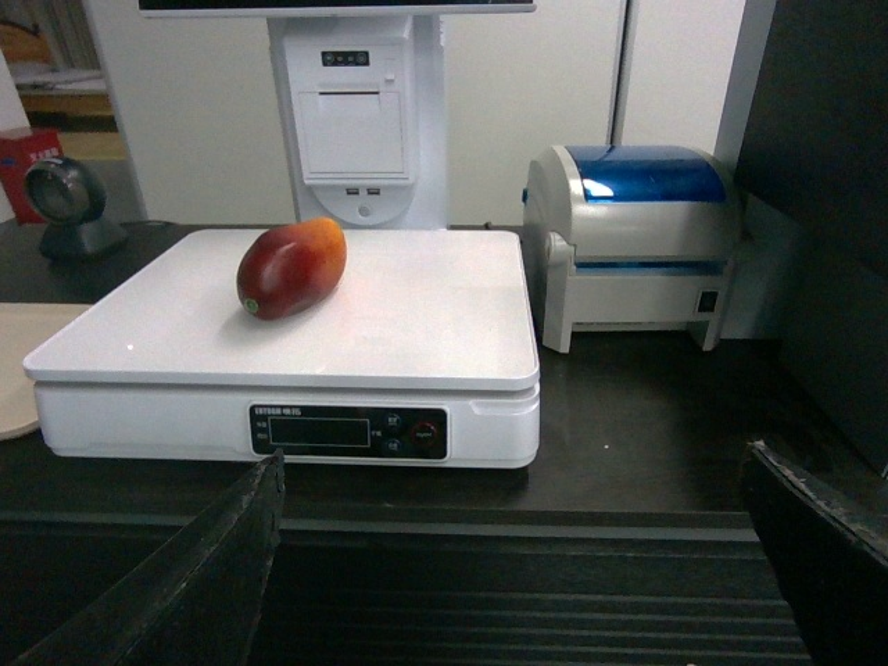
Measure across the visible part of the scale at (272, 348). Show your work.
Actual size ≈ 35.3 cm
Edges: (36, 348), (537, 348)
Size in pixels = 537 - 36 = 501 px
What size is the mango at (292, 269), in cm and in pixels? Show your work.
Actual size ≈ 6.6 cm
Edges: (282, 226), (302, 311)
Size in pixels = sqrt((302 - 282)^2 + (311 - 226)^2) = 87 px
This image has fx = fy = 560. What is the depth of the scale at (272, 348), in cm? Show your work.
Depth = focal length * actual size / size in pixels = 560 * 35.3 / 501 = 39.5 cm
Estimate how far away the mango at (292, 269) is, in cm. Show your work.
Depth = focal length * actual size / size in pixels = 560 * 6.6 / 87 = 42.5 cm
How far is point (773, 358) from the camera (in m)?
0.540
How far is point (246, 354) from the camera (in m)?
0.385
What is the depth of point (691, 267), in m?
0.510
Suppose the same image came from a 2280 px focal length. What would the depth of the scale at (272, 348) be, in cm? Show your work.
Depth = focal length * actual size / size in pixels = 2280 * 35.3 / 501 = 160.6 cm
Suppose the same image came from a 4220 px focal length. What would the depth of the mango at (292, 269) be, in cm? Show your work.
Depth = focal length * actual size / size in pixels = 4220 * 6.6 / 87 = 320.1 cm
